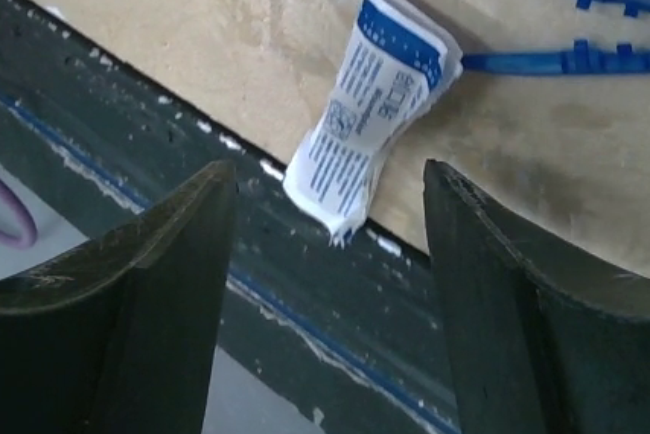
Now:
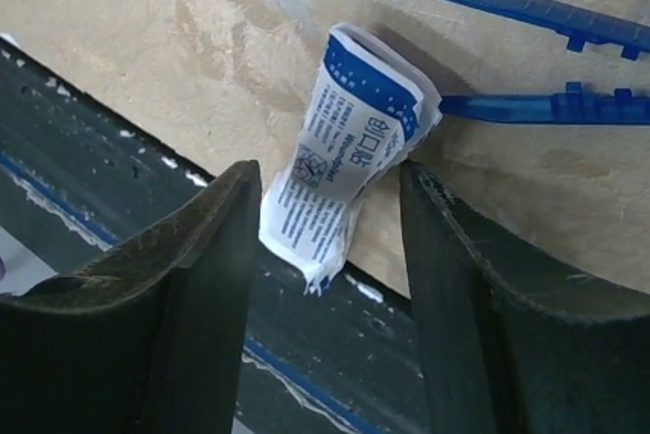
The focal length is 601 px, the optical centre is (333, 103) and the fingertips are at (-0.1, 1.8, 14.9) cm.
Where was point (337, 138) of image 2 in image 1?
[366, 93]
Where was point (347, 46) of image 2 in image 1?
[379, 7]
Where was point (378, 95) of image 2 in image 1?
[406, 50]
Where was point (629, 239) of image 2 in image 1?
[629, 186]
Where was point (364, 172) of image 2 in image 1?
[390, 125]
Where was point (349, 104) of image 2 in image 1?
[379, 60]
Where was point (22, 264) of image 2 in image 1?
[54, 230]
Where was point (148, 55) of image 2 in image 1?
[189, 25]
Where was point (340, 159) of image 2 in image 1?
[368, 112]
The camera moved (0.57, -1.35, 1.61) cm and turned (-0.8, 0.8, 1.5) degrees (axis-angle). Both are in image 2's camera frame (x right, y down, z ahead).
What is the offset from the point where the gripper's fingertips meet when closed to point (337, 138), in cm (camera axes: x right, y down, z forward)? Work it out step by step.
In image 1: (366, 93)
Lens distortion: small
Without the rotation = (366, 93) rotated by (0.8, -0.8, -1.5) degrees = (357, 84)
Shift in y = 84 - 138 = -54 px
Pixels from centre = 84 - 103 = -19 px
Depth = (focal length · move down - pixels from centre · move ahead) / shift = (601 · (-1.35) - (-19) · 1.61) / (-54) = (-811.35 - (-30.59)) / (-54) = -780.76 / (-54) = 14.5 cm
Right of the camera = (x - centre x) · depth / focal length = (337 - 333) · 14.5 / 601 = 0.1 cm
Down from the camera = (y - centre y) · depth / focal length = (138 - 103) · 14.5 / 601 = 0.8 cm
Offset = (right, down, depth) - fingertips = (0.1, 0.8, 14.5) - (-0.1, 1.8, 14.9) = (0.2, -1.0, -0.4) cm
Between the fingers? maybe
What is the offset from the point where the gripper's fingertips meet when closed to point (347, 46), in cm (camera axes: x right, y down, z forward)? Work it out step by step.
In image 1: (379, 7)
Lens distortion: small
Without the rotation = (379, 7) rotated by (0.8, -0.8, -1.5) degrees = (368, -3)
Shift in y = -3 - 46 = -49 px
Pixels from centre = -3 - 103 = -106 px
Depth = (focal length · move down - pixels from centre · move ahead) / shift = (601 · (-1.35) - (-106) · 1.61) / (-49) = (-811.35 - (-170.66)) / (-49) = -640.69 / (-49) = 13.1 cm
Right of the camera = (x - centre x) · depth / focal length = (347 - 333) · 13.1 / 601 = 0.3 cm
Down from the camera = (y - centre y) · depth / focal length = (46 - 103) · 13.1 / 601 = -1.2 cm
Offset = (right, down, depth) - fingertips = (0.3, -1.2, 13.1) - (-0.1, 1.8, 14.9) = (0.4, -3.0, -1.8) cm
Between the fingers? no
